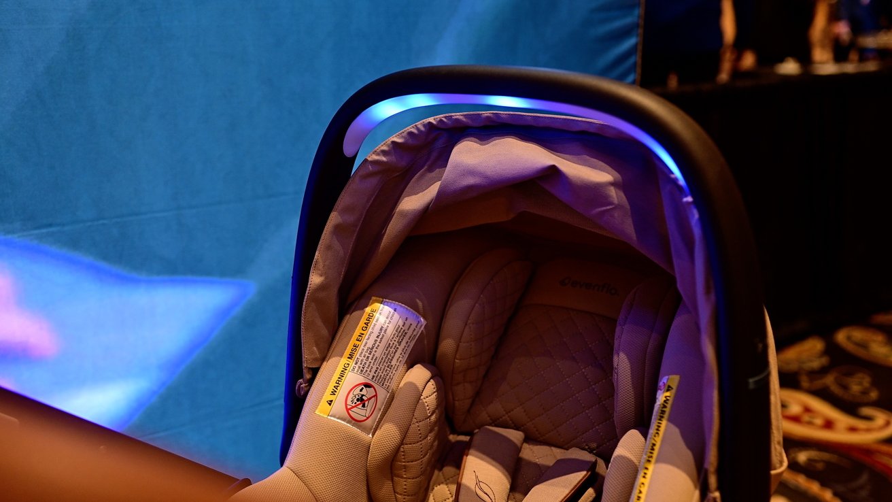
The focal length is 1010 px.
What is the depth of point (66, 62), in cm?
110.1
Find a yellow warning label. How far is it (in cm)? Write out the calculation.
Pixel: (371, 364)
Opposite edges: (342, 421), (402, 305)
Size in the image = √((402 − 342)² + (421 − 305)²) = 131 px
Real size ≈ 12.0 cm
Distance = focal length × real size ÷ size in the image = 1010 × 12.0 ÷ 131 = 92.5 cm
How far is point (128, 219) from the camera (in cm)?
117.6
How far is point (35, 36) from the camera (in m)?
1.080
